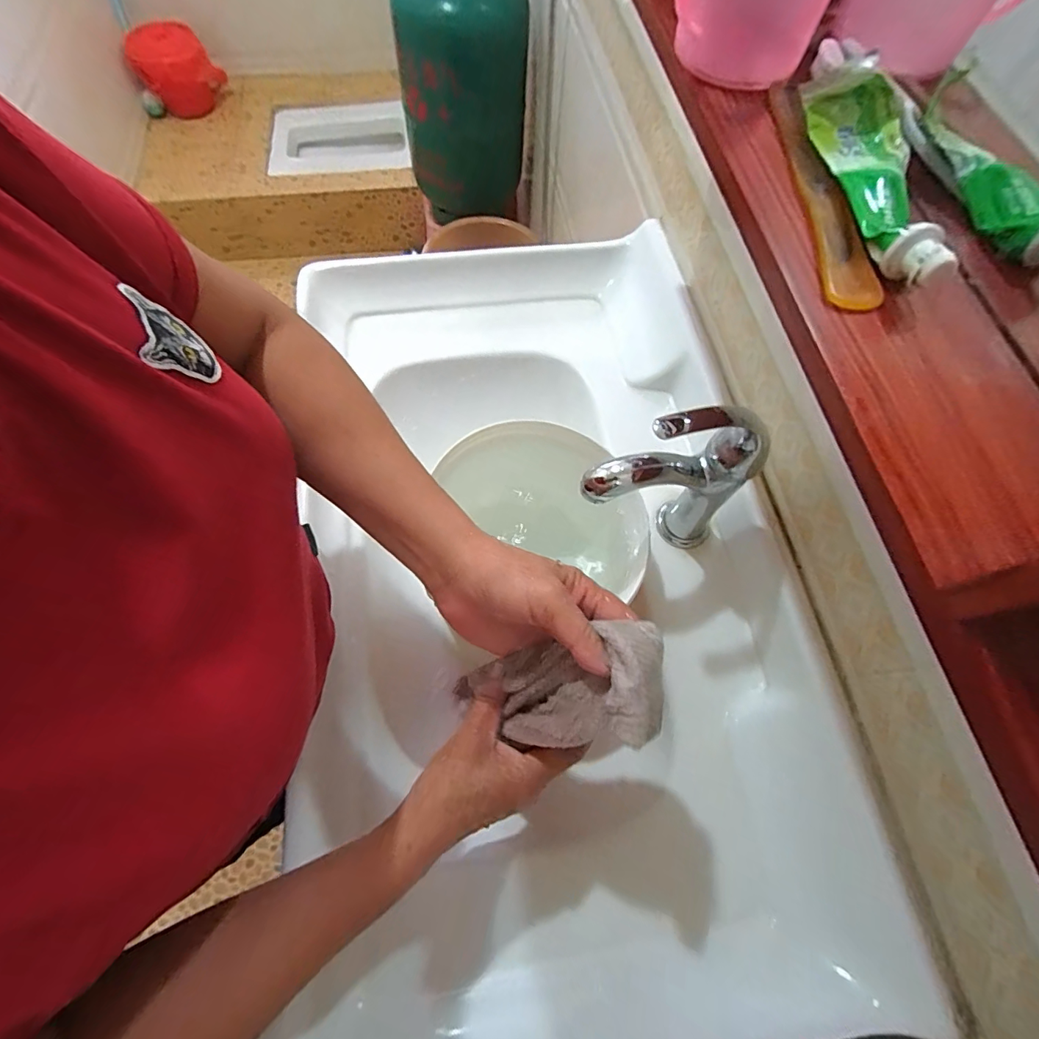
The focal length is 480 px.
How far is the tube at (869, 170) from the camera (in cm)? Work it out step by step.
Edges: (826, 65), (931, 277)
Physical span ≈ 12.7 cm
Span in pixels = √((931 - 826)² + (277 - 65)²) = 237 px
Distance = focal length · physical span / span in pixels = 480 · 12.7 / 237 = 25.7 cm
